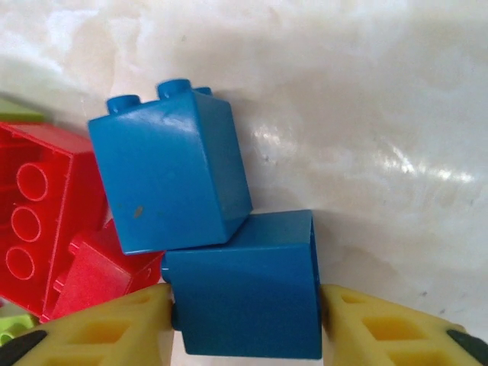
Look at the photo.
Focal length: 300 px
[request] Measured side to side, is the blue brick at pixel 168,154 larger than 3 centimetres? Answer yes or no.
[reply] Yes.
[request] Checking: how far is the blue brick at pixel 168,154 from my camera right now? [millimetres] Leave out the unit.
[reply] 76
